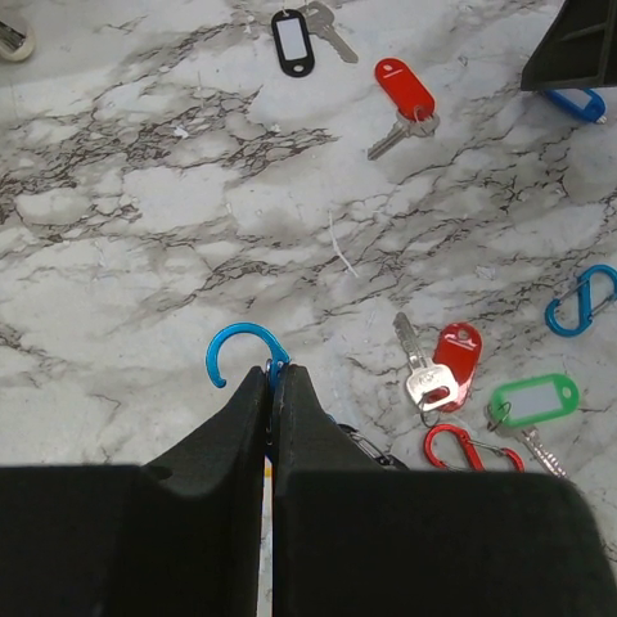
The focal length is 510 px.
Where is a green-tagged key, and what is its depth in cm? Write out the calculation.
Location: (548, 397)
Edge pixels: (529, 380), (538, 422)
Apparent span = sqrt((538 - 529)**2 + (422 - 380)**2) = 43 px
Real span ~ 2.2 cm
Distance = focal length * real span / apparent span = 510 * 2.2 / 43 = 26.1 cm
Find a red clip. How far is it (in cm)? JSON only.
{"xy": [471, 446], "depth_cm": 24.8}
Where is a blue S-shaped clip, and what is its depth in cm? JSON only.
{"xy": [585, 106], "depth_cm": 31.3}
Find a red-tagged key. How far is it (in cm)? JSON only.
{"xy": [414, 102], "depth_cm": 30.6}
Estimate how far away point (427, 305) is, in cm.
27.3
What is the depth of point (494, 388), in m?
0.26
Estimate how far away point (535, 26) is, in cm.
33.2
